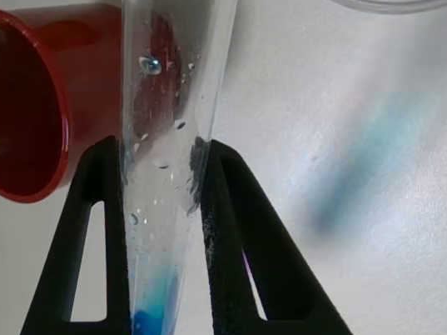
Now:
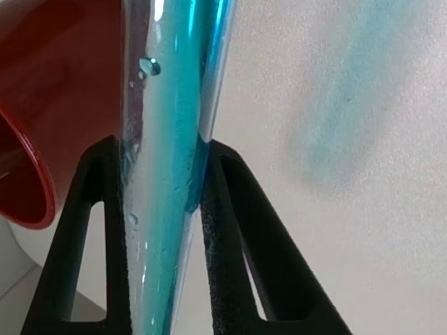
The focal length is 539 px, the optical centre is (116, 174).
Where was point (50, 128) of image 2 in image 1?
[83, 102]
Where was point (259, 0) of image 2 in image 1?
[264, 62]
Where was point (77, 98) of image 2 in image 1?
[108, 90]
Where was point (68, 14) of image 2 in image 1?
[113, 27]
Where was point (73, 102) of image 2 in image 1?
[104, 91]
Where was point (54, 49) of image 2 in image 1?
[99, 46]
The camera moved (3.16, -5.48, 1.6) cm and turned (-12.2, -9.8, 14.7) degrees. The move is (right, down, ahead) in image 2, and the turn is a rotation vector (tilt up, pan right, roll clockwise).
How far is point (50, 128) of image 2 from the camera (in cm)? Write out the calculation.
Same point in image 1: (83, 102)
Lens distortion: small
Without the rotation = (83, 102) rotated by (12.2, 9.8, -14.7) degrees = (142, -20)
Parallax in y = -20 - 128 = -148 px
Pixels from centre = -20 - 174 = -194 px
Depth = (focal length × move down - pixels from centre × move ahead) / parallax = (539 × (-5.48) - (-194) × 1.6) / (-148) = (-2953.72 - (-310.4)) / (-148) = -2643.32 / (-148) = 17.9 cm
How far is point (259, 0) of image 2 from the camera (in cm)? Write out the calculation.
Same point in image 1: (264, 62)
Lens distortion: small
Without the rotation = (264, 62) rotated by (12.2, 9.8, -14.7) degrees = (330, -129)
Parallax in y = -129 - 0 = -129 px
Pixels from centre = -129 - 174 = -303 px
Depth = (focal length × move down - pixels from centre × move ahead) / parallax = (539 × (-5.48) - (-303) × 1.6) / (-129) = (-2953.72 - (-484.8)) / (-129) = -2468.92 / (-129) = 19.1 cm
